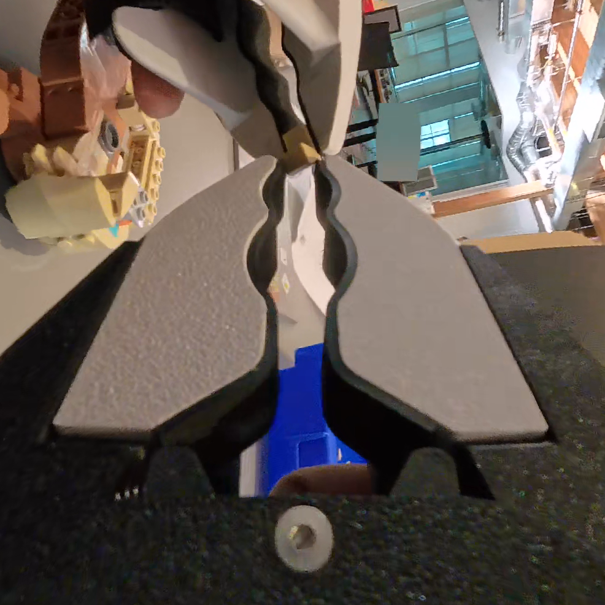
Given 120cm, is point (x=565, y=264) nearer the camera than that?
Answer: Yes
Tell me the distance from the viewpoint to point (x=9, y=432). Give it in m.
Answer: About 0.067m from the camera.
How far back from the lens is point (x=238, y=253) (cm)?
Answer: 9.2cm or so.
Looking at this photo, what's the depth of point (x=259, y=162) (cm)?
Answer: About 11.5cm.
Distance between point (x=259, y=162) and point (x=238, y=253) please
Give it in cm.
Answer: About 3.4cm.
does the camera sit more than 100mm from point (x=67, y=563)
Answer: No
